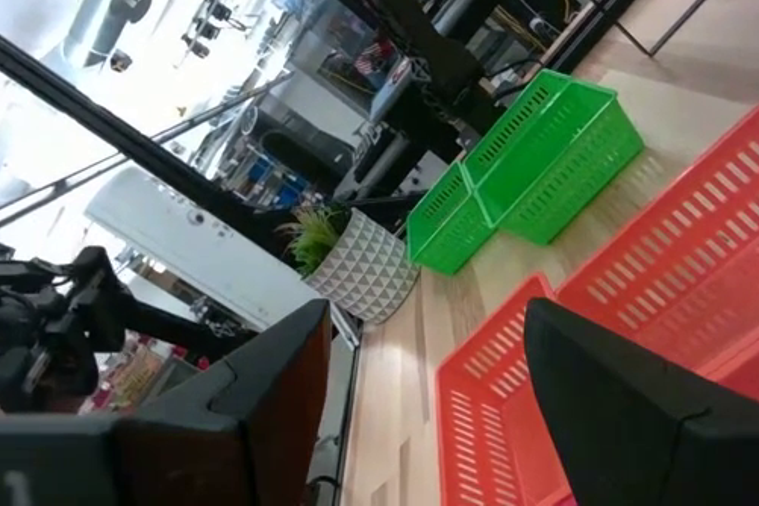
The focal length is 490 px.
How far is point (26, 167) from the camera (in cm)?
343.2
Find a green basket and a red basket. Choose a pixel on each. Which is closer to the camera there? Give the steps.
Green basket: pixel (447, 231), depth ≈ 59.7 cm
Red basket: pixel (502, 470), depth ≈ 32.5 cm
Depths: 32.5 < 59.7
Closer to the camera: red basket
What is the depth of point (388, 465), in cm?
47.4
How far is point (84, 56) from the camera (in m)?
3.363
